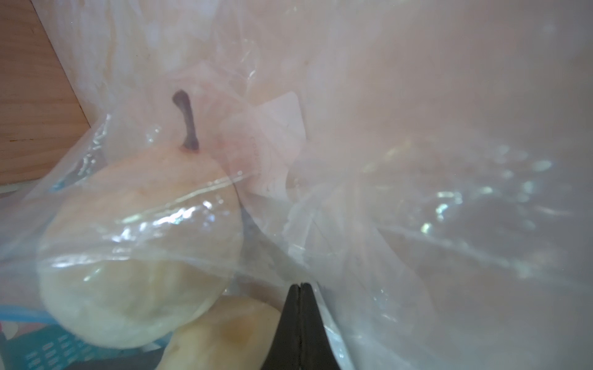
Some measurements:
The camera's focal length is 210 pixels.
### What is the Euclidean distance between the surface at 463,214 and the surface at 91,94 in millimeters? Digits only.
293

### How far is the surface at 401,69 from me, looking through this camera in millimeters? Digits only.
65

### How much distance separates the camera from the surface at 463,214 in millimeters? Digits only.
65

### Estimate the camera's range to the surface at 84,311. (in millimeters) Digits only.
70

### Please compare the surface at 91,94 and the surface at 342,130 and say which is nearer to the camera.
surface at 342,130

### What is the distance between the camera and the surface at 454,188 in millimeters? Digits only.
65

